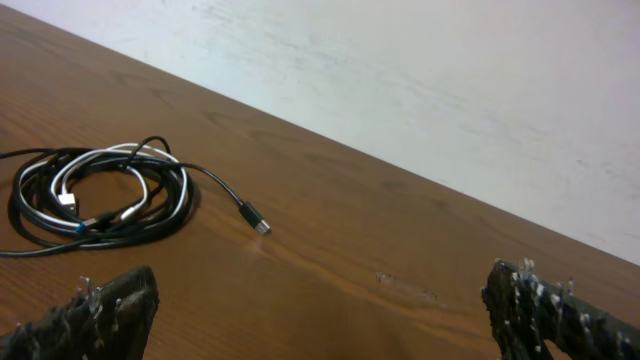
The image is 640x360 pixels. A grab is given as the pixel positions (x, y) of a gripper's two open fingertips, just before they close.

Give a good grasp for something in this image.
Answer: [[224, 203], [244, 195]]

